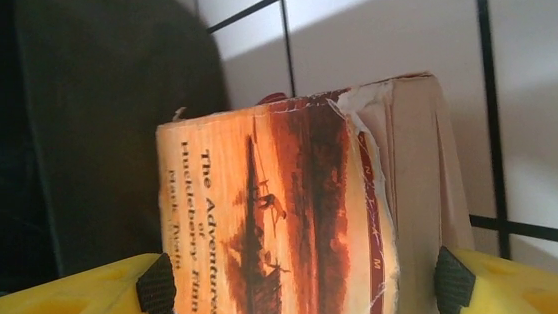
The Euclidean distance from the gripper fingertips to the orange book at (295, 233) is 25 millimetres.
Counting only the direction the gripper points, the backpack at (106, 112) is ahead of the jaw tips by 145 millimetres.
From the hand's current position, the backpack at (106, 112) is to the left.
